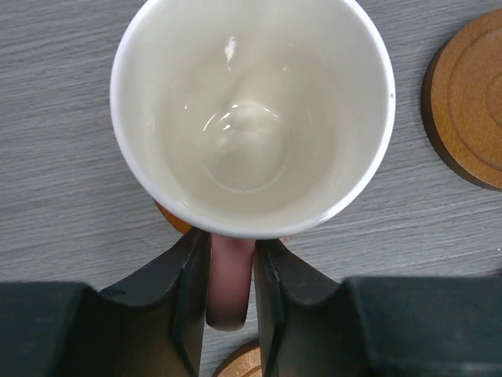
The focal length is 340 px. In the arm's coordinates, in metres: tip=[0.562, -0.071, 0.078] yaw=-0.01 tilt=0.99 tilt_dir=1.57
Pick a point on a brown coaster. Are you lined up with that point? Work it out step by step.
Brown coaster: pixel (496, 82)
Spot straight below the gripper: (230, 231)
Offset right in the picture ≈ 0.158 m
Offset up in the picture ≈ 0.088 m
Picture right, in the arm's axes = (cos(yaw), sin(yaw)) = (cos(-0.01), sin(-0.01)) = (1.000, -0.010)
Picture up, in the arm's axes = (-sin(yaw), cos(yaw)) = (0.010, 1.000)
Move = offset right × picture right + offset up × picture up = 0.158 × (1.000, -0.010) + 0.088 × (0.010, 1.000) = (0.159, 0.086) m
New position = tip + move = (0.562, -0.071) + (0.159, 0.086) = (0.721, 0.015) m
Length of the move = √(0.159² + 0.086²) = 0.181 m
Lined up (within 0.02 m)? 0.181 ≥ 0.02, so no
